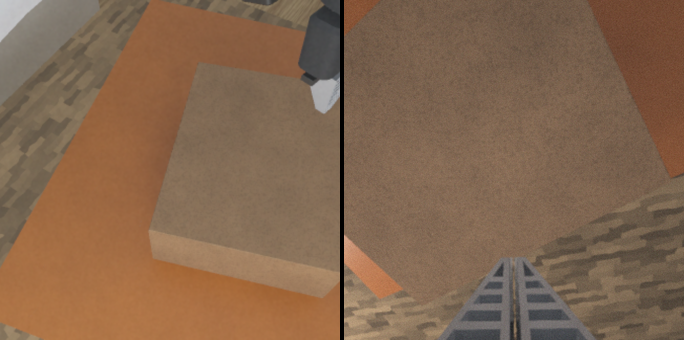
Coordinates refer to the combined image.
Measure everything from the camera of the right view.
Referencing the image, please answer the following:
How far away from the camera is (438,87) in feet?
0.472

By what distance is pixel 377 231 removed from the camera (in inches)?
7.23

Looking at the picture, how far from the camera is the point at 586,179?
0.165 m

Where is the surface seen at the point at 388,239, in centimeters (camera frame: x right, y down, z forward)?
(-10.3, 5.7, 18.7)

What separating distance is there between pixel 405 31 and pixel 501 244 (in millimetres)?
159

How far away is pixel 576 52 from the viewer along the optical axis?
13.6cm

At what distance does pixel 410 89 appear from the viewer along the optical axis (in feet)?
0.474

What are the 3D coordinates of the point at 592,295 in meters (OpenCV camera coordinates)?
(0.106, 0.172, 0.319)

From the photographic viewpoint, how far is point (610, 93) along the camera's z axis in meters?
0.144

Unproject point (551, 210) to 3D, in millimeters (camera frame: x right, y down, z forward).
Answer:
(27, 30, 175)

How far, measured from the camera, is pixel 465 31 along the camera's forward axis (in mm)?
133

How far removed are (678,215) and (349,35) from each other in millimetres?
342

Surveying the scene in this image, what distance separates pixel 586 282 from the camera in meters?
0.311

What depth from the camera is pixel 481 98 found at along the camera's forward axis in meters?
0.146

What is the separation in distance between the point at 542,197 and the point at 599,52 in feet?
0.323
